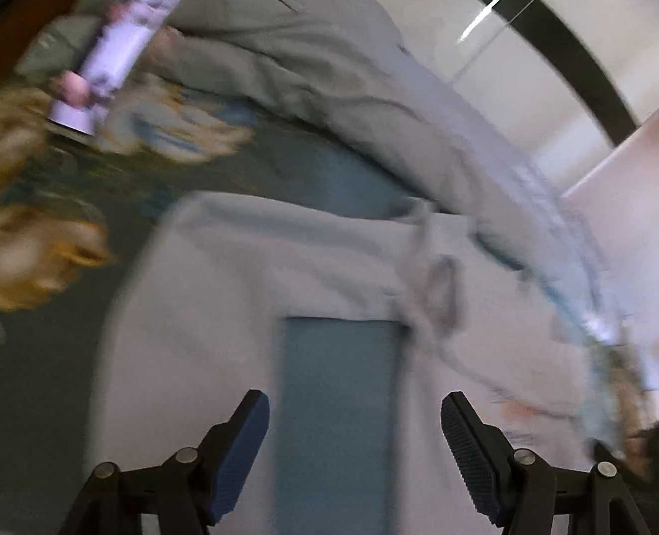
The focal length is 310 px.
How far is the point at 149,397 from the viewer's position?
0.387 ft

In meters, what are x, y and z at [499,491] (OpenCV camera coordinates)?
(0.042, 0.054, 0.052)

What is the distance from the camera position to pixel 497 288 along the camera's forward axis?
13.47 inches

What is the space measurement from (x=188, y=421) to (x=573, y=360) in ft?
1.76

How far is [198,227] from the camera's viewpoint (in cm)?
17.2

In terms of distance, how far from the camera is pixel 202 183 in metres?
0.22

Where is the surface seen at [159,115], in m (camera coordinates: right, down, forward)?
(-0.169, -0.157, 0.243)

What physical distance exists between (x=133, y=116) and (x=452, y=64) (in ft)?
5.07

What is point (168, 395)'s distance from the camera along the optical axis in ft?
0.40

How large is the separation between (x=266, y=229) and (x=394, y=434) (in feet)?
0.51

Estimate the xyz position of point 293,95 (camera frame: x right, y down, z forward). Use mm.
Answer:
(-41, -190, 296)

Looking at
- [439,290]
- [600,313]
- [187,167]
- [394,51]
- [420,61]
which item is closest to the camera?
[187,167]

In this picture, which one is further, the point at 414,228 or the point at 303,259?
the point at 414,228

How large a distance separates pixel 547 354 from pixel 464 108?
37.36 inches

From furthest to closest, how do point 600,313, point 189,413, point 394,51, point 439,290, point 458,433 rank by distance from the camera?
point 394,51
point 600,313
point 439,290
point 189,413
point 458,433

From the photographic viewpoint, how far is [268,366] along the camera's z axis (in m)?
0.15

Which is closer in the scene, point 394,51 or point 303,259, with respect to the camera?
point 303,259

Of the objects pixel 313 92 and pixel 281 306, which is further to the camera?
pixel 313 92

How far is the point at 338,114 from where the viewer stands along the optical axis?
305mm

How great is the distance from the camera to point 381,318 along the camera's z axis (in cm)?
22.1

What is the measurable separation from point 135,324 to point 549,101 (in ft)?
6.30

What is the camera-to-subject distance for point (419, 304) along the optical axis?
23.5 cm

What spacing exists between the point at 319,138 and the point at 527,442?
39.6 centimetres
